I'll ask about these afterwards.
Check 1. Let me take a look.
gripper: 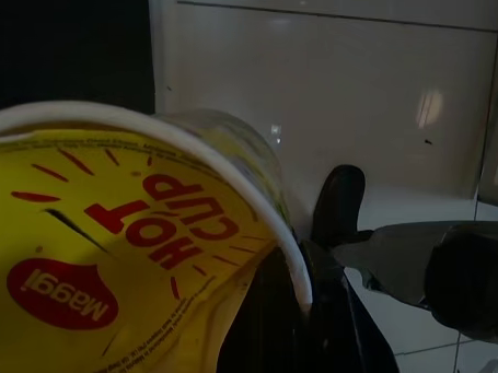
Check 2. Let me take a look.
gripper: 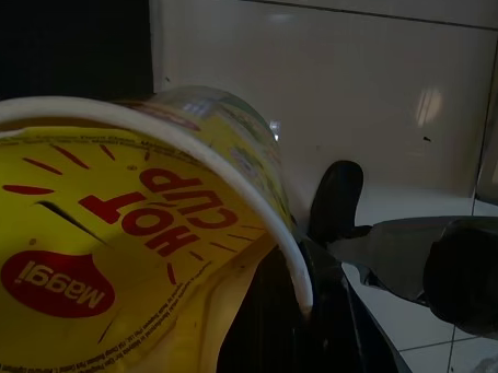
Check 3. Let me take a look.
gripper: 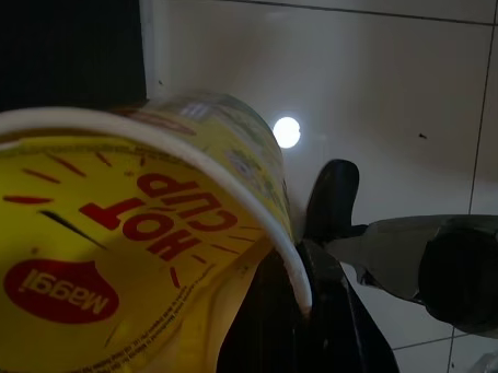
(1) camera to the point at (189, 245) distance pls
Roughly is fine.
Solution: Roughly 128 millimeters.
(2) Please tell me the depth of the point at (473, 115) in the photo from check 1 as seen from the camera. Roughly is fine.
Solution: The depth is 734 millimeters.
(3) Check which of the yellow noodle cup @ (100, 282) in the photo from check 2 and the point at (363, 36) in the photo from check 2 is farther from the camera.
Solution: The more distant is the point at (363, 36) in the photo from check 2.
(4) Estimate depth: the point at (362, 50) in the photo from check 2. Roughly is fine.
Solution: That's 651 millimeters.
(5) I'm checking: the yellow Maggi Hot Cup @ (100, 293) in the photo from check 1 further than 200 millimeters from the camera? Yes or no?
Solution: no
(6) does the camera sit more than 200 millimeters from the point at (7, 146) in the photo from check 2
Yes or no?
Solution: no
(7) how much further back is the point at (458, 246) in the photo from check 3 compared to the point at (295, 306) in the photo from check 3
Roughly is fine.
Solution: The point at (458, 246) in the photo from check 3 is 293 millimeters farther back.
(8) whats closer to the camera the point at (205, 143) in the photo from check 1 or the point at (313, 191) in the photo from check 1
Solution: That would be the point at (205, 143) in the photo from check 1.
